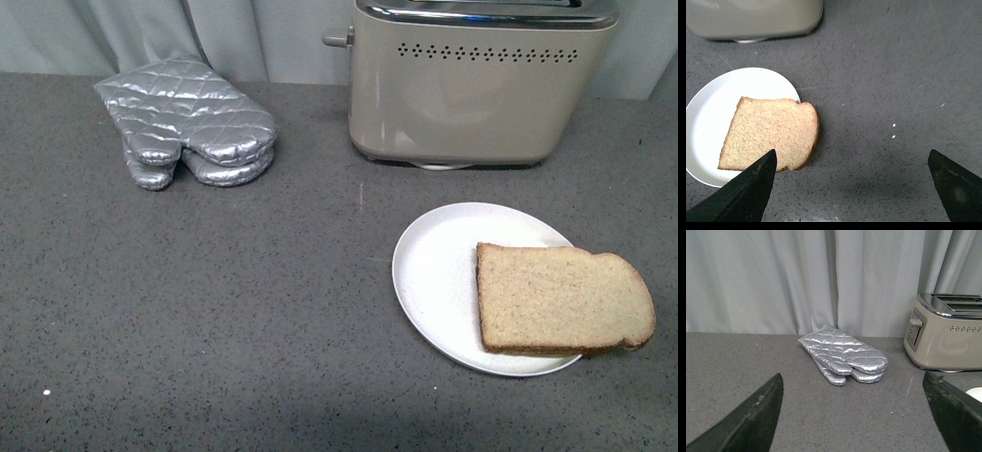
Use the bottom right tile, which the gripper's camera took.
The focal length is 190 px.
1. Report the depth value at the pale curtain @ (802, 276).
58.4 centimeters
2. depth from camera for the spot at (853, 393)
45.9 centimeters
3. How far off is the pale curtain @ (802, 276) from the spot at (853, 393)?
38.8 centimeters
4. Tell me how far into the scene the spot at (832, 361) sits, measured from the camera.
49.1 centimeters
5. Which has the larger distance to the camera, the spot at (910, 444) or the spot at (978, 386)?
the spot at (978, 386)
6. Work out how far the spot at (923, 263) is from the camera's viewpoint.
56.4 centimeters
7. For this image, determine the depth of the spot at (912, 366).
55.5 centimeters
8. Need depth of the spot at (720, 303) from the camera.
62.5 centimeters
